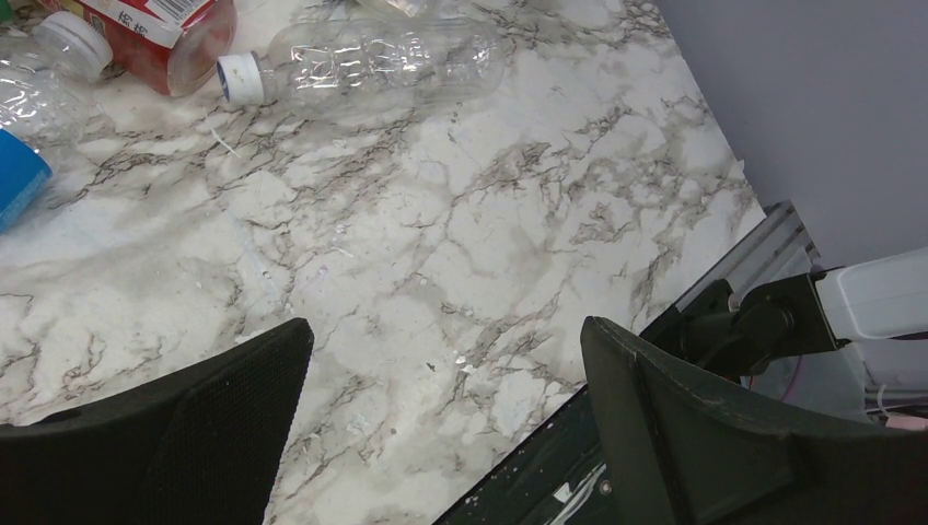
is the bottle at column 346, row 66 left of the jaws yes
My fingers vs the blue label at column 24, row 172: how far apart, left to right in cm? 21.3 centimetres left
